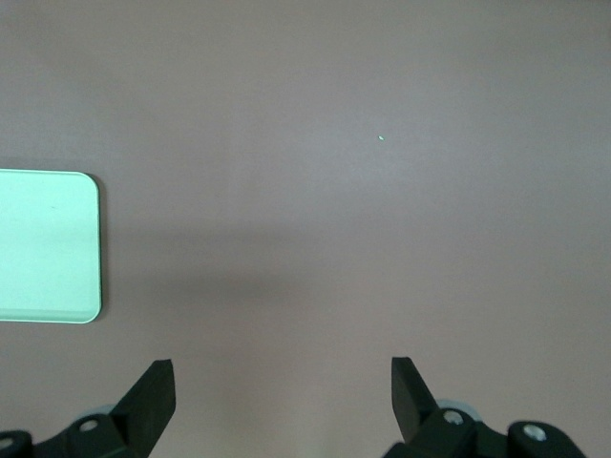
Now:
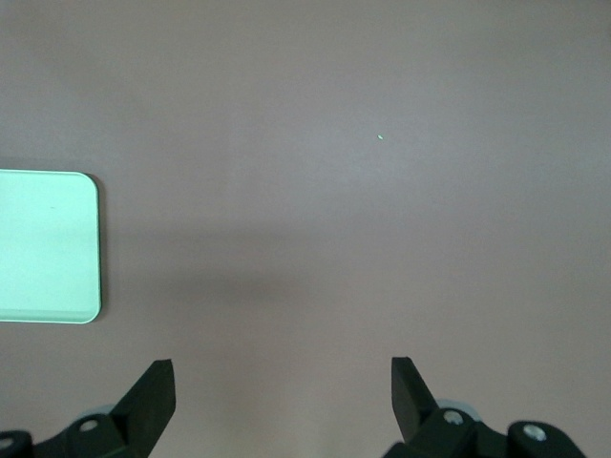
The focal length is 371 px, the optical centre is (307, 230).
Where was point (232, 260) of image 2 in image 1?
[232, 260]
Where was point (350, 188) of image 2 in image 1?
[351, 188]
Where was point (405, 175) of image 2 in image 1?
[405, 175]
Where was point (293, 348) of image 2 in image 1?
[293, 349]
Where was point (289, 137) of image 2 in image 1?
[290, 138]
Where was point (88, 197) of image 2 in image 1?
[88, 196]
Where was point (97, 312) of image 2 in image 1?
[97, 312]
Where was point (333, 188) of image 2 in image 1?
[334, 188]
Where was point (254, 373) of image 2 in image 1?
[254, 373]
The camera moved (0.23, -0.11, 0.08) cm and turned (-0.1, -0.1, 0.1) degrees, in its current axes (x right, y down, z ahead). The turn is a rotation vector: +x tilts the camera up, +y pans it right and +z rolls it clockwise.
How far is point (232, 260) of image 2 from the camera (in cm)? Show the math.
Same point in image 1: (232, 260)
Lens distortion: small
With the camera's turn undone = (232, 260) rotated by (0.1, 0.1, -0.1) degrees = (233, 259)
Shift in x = 233 - 232 = 1 px, too small to triangulate
Estimated depth ≈ 64.7 cm
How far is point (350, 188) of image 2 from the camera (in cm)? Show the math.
Same point in image 1: (351, 188)
Lens distortion: small
With the camera's turn undone = (351, 188) rotated by (0.1, 0.1, -0.1) degrees = (352, 187)
Shift in x = 352 - 350 = 2 px, too small to triangulate
Estimated depth ≈ 63.1 cm
